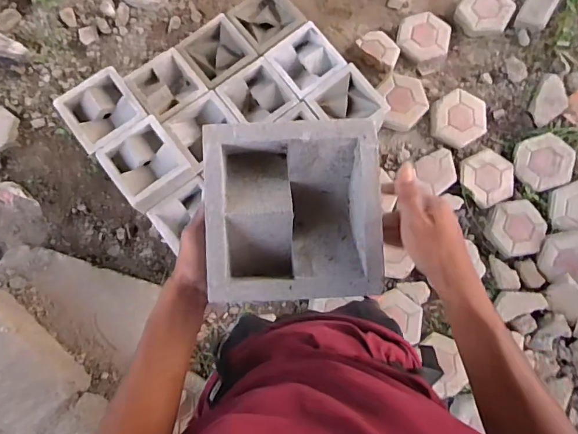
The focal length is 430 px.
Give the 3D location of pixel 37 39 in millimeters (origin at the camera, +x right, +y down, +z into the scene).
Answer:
(-960, -676, 1649)

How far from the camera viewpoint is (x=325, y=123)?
0.483 metres

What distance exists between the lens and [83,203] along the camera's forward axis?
1575mm

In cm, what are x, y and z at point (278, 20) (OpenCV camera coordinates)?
(-3.7, -67.0, 146.8)

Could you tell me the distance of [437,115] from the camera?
5.331 feet

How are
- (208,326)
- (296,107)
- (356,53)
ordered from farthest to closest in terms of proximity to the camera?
1. (356,53)
2. (208,326)
3. (296,107)

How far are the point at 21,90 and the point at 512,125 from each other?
73.67 inches

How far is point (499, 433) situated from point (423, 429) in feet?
0.628

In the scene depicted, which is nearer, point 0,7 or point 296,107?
point 296,107

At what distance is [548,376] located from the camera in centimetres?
155.3

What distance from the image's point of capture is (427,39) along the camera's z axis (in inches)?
66.16

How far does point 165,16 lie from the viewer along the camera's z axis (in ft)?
5.682

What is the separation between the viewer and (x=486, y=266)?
61.86 inches

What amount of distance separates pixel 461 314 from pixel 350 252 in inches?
5.38

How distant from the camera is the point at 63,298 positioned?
1416mm

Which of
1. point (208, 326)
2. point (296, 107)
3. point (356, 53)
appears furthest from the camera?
point (356, 53)

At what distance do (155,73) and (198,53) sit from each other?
0.159 m

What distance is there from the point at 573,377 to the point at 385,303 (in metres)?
0.701

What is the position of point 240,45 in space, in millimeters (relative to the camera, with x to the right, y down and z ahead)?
(-163, -574, 1440)

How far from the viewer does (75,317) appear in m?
1.408

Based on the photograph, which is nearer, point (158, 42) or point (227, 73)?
point (227, 73)

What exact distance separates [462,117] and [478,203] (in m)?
0.329
